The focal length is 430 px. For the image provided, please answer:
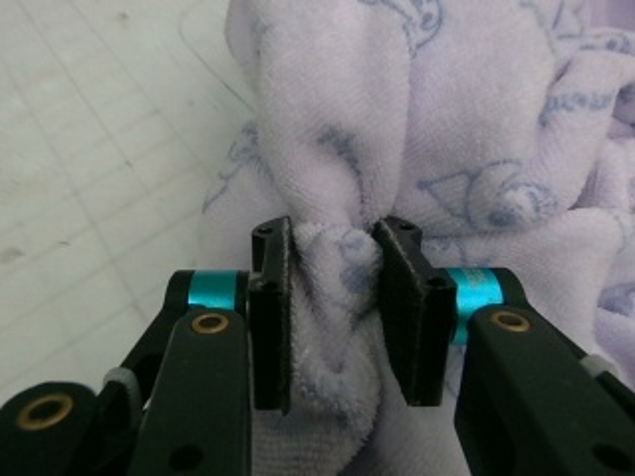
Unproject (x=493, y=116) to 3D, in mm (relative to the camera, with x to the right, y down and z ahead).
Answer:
(39, -27, 98)

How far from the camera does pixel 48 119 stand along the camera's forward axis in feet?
0.593

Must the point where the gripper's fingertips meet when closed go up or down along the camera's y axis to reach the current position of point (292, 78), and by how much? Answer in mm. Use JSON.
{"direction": "up", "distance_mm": 44}

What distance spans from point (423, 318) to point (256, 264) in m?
0.038

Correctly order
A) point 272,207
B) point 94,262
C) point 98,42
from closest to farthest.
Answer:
point 272,207
point 94,262
point 98,42

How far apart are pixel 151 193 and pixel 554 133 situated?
0.130 metres

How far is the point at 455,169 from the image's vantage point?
0.104m

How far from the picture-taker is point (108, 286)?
140 mm

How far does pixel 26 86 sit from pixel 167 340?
0.611 feet

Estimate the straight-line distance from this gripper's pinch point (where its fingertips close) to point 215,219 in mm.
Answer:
43

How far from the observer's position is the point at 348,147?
102 mm

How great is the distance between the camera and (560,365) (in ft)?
0.207

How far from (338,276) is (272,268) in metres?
0.018

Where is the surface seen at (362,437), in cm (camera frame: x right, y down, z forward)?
(0.9, 4.2, 9.1)

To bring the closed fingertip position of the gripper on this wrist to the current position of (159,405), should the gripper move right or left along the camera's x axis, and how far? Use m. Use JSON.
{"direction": "left", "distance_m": 0.021}

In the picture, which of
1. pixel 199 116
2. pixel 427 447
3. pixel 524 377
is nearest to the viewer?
pixel 524 377

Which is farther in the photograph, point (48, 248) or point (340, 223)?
point (48, 248)

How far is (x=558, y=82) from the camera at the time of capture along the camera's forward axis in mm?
117

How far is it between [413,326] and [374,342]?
0.018m

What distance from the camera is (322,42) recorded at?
0.098m

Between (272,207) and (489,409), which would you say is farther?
(272,207)

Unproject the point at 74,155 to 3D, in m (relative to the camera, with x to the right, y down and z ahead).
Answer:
(-0.100, -0.034, 0.169)

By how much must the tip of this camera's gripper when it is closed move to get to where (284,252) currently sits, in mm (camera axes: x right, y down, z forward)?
(-7, -5, -25)

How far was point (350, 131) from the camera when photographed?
0.325 ft

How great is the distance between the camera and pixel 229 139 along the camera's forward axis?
170 mm

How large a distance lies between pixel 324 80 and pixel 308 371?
0.064m
